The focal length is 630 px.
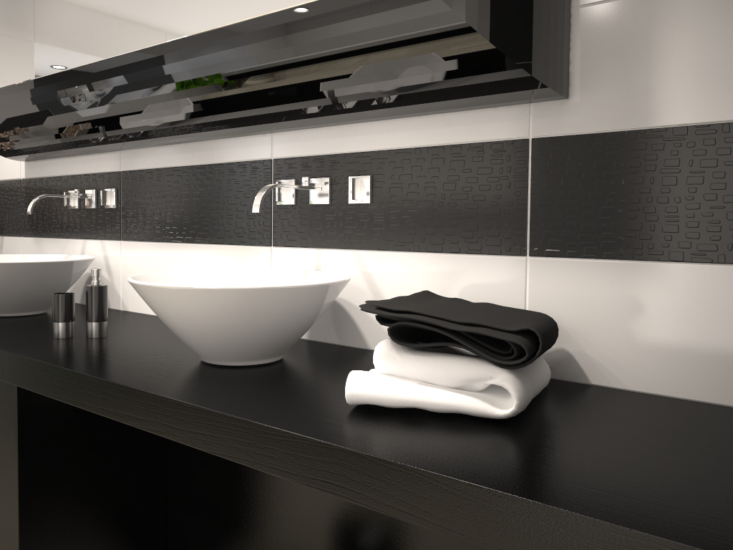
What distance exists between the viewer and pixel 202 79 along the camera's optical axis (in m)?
1.84

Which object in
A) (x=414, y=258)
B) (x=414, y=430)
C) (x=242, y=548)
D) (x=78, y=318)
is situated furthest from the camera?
(x=78, y=318)

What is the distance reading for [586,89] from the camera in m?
1.40

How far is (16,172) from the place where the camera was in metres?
3.07

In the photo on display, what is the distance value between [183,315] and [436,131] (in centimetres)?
78

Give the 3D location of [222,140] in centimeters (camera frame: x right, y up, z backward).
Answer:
(-49, 38, -215)

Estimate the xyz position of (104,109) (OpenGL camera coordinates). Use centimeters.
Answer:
(-90, 50, -218)

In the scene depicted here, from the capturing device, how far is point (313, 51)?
1570 millimetres

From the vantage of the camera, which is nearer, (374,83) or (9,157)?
(374,83)

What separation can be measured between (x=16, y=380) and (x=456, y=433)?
1239 mm

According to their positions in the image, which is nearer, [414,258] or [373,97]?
[373,97]

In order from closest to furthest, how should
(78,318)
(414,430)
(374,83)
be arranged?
(414,430) < (374,83) < (78,318)

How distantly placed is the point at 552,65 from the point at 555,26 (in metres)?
0.08

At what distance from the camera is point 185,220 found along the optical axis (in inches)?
89.8

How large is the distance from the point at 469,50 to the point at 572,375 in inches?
29.7

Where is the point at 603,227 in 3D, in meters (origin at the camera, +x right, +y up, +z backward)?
(0.52, 0.06, -1.39)

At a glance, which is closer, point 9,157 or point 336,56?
point 336,56

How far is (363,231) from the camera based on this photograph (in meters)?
1.79

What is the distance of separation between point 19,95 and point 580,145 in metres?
2.16

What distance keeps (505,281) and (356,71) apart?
62 cm

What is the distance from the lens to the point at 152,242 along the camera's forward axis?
2413 millimetres

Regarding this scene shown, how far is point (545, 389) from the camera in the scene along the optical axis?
53.6 inches

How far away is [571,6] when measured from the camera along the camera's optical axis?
4.66 feet
